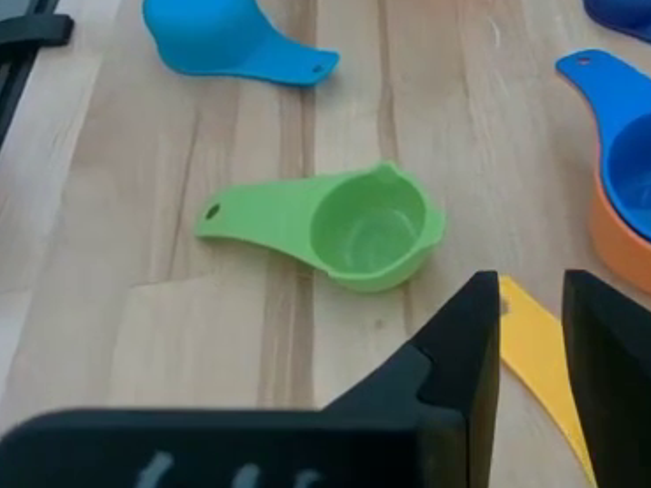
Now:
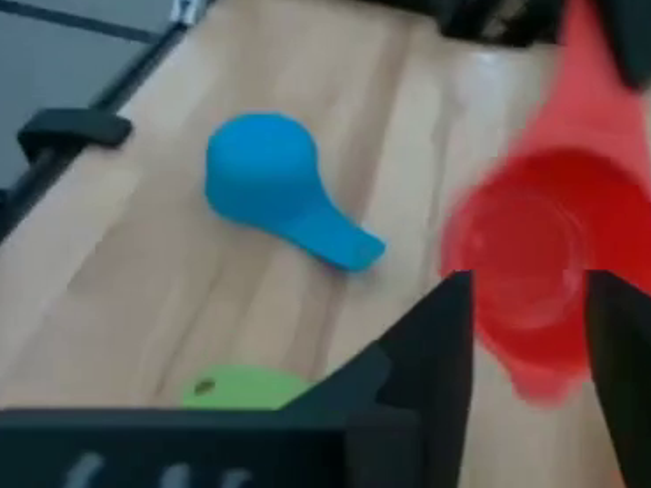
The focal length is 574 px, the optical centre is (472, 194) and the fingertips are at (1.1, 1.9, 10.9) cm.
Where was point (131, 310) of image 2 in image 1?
[132, 173]
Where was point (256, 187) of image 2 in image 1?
[205, 38]
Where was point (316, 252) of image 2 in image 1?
[279, 81]
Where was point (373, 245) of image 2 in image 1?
[328, 58]
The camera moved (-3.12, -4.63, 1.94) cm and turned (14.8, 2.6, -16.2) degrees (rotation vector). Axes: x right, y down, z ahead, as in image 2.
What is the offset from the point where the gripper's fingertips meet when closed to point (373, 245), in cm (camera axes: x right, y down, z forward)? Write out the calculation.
Same point in image 1: (328, 58)
Lens distortion: small
Corrected for the turn = (328, 58) rotated by (-14.8, -2.6, 16.2) degrees = (328, 169)
Shift in y = 169 - 245 = -76 px
Pixels from centre = 169 - 194 = -25 px
Depth = (focal length · move down - pixels from centre · move ahead) / shift = (574 · (-4.63) - (-25) · 1.94) / (-76) = (-2657.62 - (-48.5)) / (-76) = -2609.12 / (-76) = 34.3 cm
Right of the camera = (x - centre x) · depth / focal length = (373 - 472) · 34.3 / 574 = -5.9 cm
Down from the camera = (y - centre y) · depth / focal length = (245 - 194) · 34.3 / 574 = 3.0 cm
Offset = (right, down, depth) - fingertips = (-5.9, 3.0, 34.3) - (1.1, 1.9, 10.9) = (-7.0, 1.1, 23.4) cm
Is that point where the fingertips would close? no
